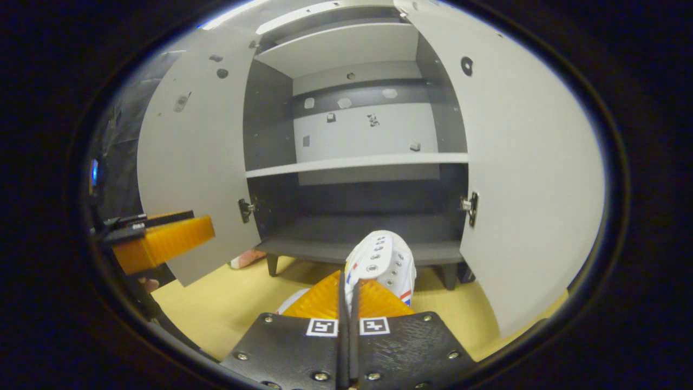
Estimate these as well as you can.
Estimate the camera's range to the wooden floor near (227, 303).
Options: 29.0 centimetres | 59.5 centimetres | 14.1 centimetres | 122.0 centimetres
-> 29.0 centimetres
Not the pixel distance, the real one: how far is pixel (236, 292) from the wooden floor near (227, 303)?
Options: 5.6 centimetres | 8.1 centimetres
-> 5.6 centimetres
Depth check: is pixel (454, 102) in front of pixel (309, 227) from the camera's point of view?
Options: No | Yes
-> Yes
